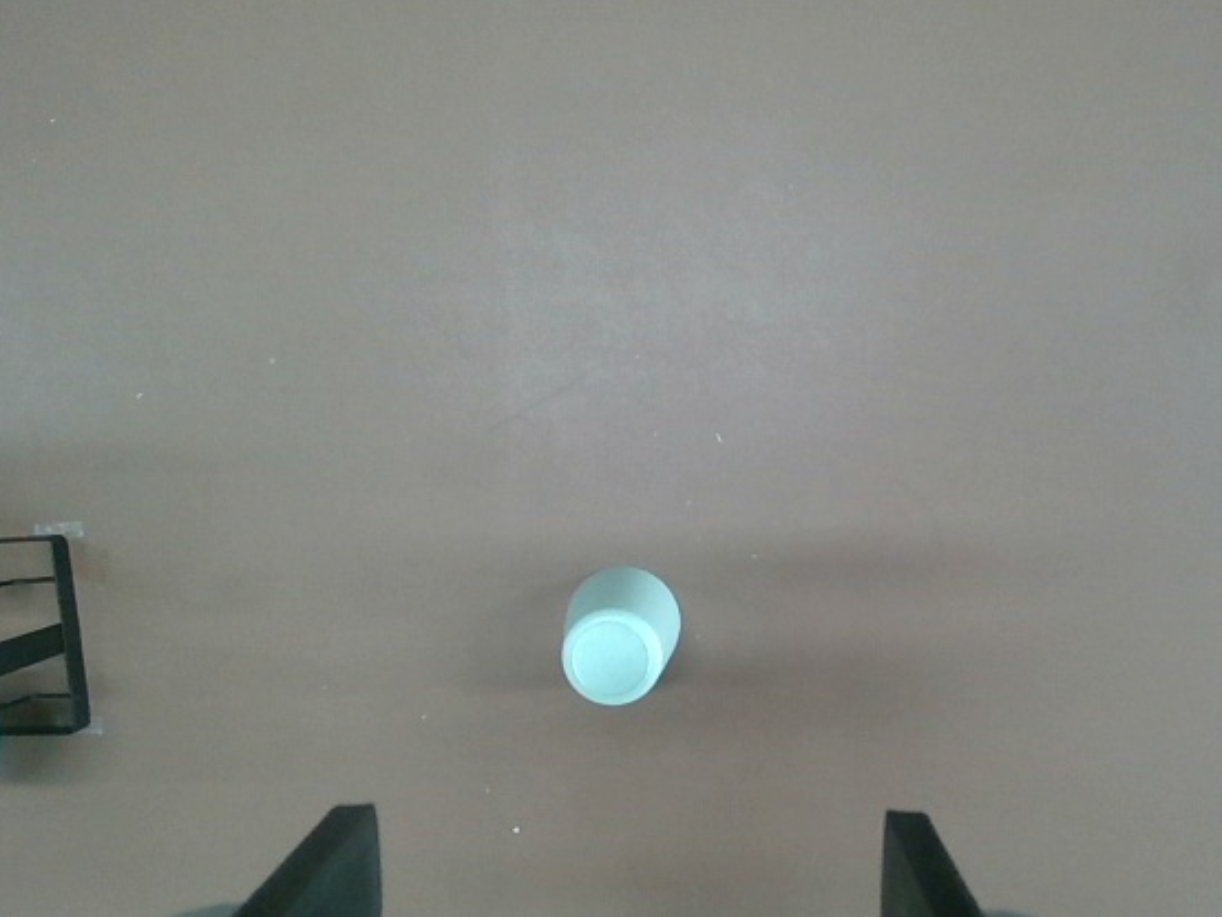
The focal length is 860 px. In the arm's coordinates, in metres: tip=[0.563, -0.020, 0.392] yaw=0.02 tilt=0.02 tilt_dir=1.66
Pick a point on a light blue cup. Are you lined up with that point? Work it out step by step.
Light blue cup: pixel (626, 617)
Going straight down, the gripper lands at: (675, 554)
Gap right in the picture ~ -0.026 m
Gap up in the picture ~ -0.024 m
Picture right, in the arm's axes = (cos(yaw), sin(yaw)) = (cos(0.02), sin(0.02)) = (1.000, 0.020)
Picture up, in the arm's axes = (-sin(yaw), cos(yaw)) = (-0.020, 1.000)
Move = gap right * picture right + gap up * picture up = -0.026 * (1.000, 0.020) + (-0.024) * (-0.020, 1.000) = (-0.026, -0.025) m
New position = tip + move = (0.563, -0.020) + (-0.026, -0.025) = (0.537, -0.045) m
Distance to move = sqrt((-0.026)**2 + (-0.025)**2) = 0.036 m
Lined up (within 0.02 m)? 0.036 >= 0.02, so no
